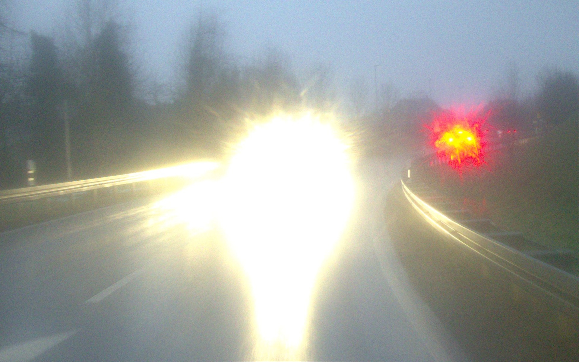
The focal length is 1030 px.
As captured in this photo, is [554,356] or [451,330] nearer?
[554,356]

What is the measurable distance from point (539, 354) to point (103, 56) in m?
31.8

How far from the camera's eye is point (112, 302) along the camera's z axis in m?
10.8

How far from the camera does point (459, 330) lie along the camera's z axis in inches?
384

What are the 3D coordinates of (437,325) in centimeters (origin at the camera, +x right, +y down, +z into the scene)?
(137, 135, 950)

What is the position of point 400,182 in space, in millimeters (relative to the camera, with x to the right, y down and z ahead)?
(2646, 133, 24217)

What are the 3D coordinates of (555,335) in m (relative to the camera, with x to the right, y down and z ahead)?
(2.40, 1.41, 9.26)

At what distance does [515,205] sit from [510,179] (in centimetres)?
887

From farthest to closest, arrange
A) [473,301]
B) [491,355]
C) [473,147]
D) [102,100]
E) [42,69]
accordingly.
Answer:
[473,147], [42,69], [102,100], [473,301], [491,355]

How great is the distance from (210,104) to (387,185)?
97.9 feet

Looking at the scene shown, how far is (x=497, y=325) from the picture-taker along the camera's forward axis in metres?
9.78

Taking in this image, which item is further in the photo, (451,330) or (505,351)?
(451,330)

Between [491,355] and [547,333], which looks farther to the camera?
[547,333]

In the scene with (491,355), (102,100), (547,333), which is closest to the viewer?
(491,355)

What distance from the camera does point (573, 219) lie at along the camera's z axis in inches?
826

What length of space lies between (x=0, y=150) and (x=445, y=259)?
54166 millimetres

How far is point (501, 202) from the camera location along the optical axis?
104ft

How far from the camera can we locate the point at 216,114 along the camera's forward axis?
175ft

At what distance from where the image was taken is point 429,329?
9.48 meters

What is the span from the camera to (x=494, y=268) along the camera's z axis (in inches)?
493

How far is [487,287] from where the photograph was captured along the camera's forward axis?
42.1 ft

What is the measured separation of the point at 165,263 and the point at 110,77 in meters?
25.3

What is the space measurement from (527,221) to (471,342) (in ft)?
48.8
